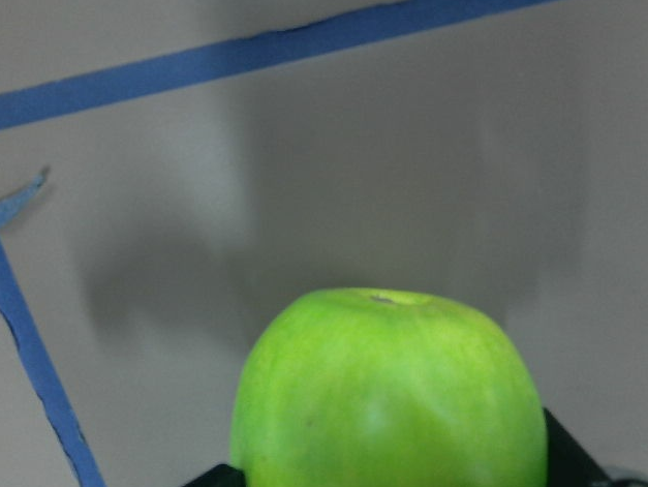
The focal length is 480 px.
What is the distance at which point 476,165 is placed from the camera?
148mm

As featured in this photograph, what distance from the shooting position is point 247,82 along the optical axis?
0.140 m

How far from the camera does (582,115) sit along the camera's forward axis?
5.68 inches

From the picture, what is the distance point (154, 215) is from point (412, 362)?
8.9 centimetres

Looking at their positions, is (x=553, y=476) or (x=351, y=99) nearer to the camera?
(x=553, y=476)

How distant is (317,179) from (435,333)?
5.8 centimetres

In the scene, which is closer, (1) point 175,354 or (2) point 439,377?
(2) point 439,377

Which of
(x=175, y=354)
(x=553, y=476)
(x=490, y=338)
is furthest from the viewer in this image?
(x=175, y=354)

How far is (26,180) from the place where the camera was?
5.73 inches

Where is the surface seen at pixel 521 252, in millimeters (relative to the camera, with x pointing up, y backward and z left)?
(-3, -156, -65)

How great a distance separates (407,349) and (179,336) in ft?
0.256

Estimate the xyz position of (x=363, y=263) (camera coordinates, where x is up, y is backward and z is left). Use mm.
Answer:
(-6, -156, -13)

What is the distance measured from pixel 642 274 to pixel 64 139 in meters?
0.190

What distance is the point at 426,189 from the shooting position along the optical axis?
15.0 centimetres

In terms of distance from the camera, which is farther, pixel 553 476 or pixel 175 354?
pixel 175 354

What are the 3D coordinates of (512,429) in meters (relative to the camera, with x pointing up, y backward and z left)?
(-0.049, -0.125, -0.049)

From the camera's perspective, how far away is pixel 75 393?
0.166 m

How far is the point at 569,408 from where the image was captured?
0.174 m

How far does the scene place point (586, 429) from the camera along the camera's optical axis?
0.578 ft

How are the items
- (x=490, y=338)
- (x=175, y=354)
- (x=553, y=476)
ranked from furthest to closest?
(x=175, y=354), (x=490, y=338), (x=553, y=476)

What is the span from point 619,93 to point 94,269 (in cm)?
17.2

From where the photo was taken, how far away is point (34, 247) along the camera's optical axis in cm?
15.1
